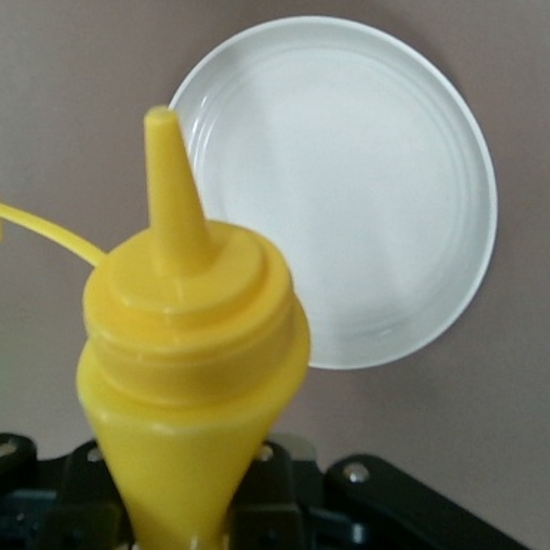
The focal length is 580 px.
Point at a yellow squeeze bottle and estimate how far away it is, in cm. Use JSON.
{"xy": [194, 356], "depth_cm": 8.8}
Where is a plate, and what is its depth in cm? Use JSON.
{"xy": [332, 144], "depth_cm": 32.6}
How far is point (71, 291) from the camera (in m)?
0.449
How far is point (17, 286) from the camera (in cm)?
47.5
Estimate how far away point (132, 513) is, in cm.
9.5
